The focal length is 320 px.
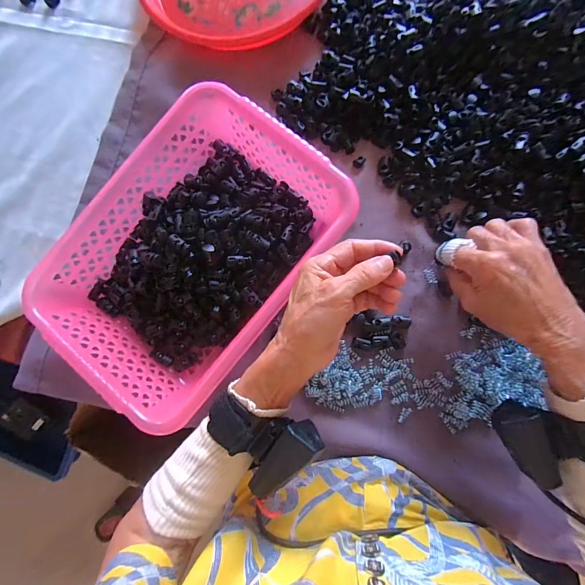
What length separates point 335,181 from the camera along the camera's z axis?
0.307 metres

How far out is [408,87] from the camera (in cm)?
35.4

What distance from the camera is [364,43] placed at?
1.199 ft

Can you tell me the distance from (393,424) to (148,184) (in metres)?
0.379

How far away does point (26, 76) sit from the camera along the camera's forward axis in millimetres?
436

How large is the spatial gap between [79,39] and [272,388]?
0.525m

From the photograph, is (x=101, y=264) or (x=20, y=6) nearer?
(x=101, y=264)

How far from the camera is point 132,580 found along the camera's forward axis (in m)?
0.210

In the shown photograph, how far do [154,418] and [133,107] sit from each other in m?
0.378

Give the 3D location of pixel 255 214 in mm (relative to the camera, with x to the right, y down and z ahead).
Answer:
(-40, -85, 349)

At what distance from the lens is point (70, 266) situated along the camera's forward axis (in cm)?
34.2

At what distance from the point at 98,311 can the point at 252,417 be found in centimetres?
24.9

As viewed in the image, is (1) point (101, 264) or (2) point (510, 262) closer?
(2) point (510, 262)

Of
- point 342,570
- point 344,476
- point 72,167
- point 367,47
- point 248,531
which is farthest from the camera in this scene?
point 72,167

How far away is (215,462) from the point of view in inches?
10.16

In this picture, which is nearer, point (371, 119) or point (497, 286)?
point (497, 286)

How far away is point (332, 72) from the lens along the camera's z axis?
375mm

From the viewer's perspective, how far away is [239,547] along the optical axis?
10.57 inches

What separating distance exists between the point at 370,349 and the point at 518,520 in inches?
8.88

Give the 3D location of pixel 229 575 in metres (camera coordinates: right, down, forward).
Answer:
(-0.048, 0.217, 0.243)

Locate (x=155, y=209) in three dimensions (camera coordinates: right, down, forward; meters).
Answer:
(-0.150, -0.091, 0.350)

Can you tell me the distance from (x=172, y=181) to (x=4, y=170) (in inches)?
10.17

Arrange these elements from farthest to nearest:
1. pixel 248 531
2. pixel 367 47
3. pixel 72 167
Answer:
pixel 72 167, pixel 367 47, pixel 248 531
